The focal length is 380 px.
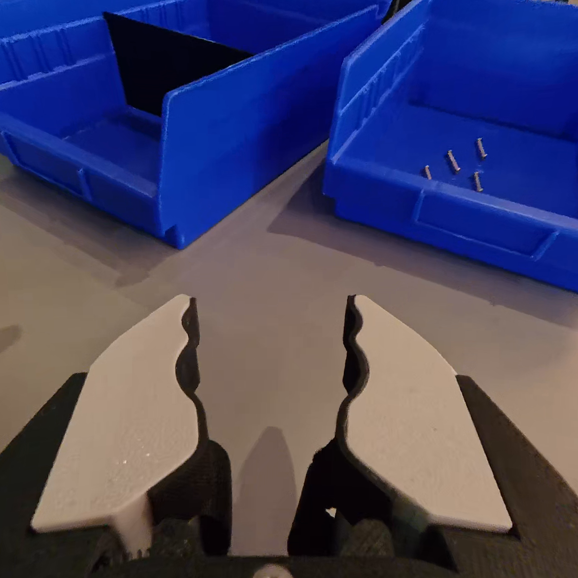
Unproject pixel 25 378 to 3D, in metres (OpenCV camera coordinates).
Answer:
(-0.134, 0.046, 0.184)

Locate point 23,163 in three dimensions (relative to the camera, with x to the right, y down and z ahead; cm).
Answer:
(-18.7, -8.6, 26.9)

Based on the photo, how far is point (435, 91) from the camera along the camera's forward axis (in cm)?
45.9

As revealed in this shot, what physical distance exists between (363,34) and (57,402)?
0.365 meters

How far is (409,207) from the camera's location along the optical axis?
25.6 centimetres

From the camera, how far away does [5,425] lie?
0.548 ft

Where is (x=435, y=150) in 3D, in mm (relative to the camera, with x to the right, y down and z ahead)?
(139, -130, 392)

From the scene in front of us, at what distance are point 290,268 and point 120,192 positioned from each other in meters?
0.113

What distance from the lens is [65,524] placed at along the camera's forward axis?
5.6cm

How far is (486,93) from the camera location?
1.452 feet

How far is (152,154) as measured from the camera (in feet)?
1.129

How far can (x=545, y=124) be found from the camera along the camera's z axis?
1.437ft

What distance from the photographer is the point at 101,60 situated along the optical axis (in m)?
0.358

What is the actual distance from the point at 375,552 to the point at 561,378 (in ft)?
0.687

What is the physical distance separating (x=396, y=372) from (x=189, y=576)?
0.062m

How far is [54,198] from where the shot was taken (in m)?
0.293

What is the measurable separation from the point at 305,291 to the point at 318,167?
0.507 ft
